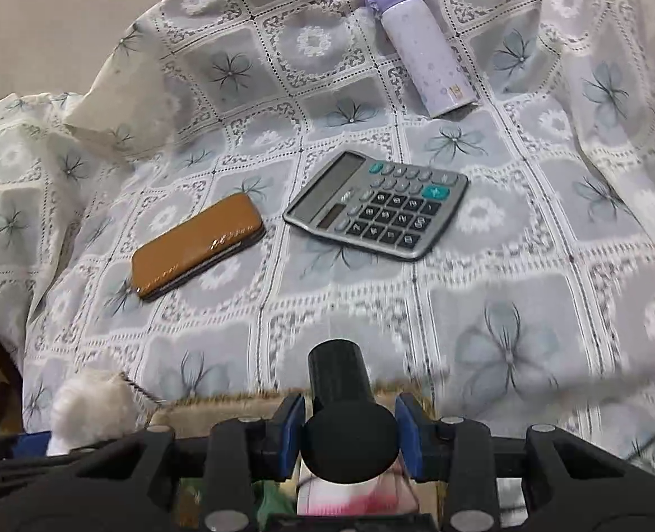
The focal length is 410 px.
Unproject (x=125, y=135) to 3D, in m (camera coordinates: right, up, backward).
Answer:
(-0.335, 0.221, -0.613)

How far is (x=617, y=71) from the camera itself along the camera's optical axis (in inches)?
11.44

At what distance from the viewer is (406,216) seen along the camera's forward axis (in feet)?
1.157

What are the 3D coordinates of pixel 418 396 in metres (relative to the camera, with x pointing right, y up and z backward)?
(0.061, -0.087, -0.267)

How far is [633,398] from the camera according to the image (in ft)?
0.753

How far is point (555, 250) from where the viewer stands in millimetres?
280

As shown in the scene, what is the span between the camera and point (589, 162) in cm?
33.8

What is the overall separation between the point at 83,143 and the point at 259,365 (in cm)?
54.4

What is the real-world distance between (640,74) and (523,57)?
0.688ft

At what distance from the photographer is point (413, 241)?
0.331 m

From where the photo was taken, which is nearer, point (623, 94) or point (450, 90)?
point (623, 94)

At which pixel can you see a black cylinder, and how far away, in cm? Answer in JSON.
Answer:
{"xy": [344, 406], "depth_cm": 11.5}

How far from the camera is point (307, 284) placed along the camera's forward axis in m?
0.345

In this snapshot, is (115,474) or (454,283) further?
(454,283)

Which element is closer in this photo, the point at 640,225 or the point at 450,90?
the point at 640,225

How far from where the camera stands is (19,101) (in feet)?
1.785

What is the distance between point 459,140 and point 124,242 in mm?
436

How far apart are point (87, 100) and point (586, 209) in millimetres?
655
